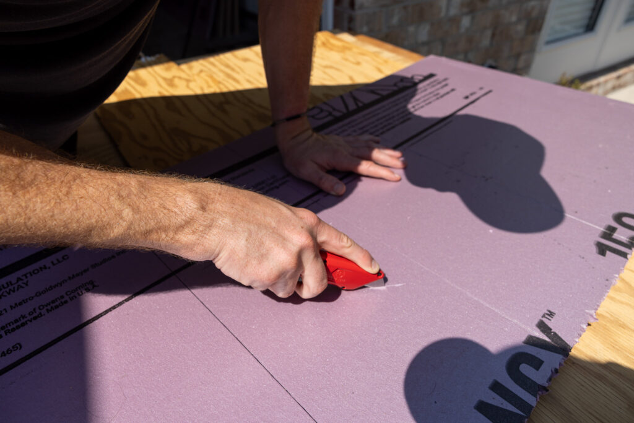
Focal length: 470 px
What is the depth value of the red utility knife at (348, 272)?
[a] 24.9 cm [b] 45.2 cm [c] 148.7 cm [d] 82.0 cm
[b] 45.2 cm
